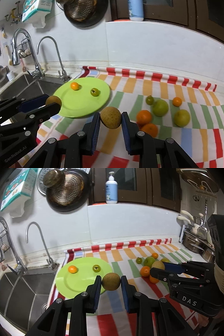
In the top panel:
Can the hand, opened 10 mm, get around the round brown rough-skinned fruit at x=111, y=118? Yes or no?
no

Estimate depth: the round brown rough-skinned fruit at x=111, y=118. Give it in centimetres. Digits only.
10.8

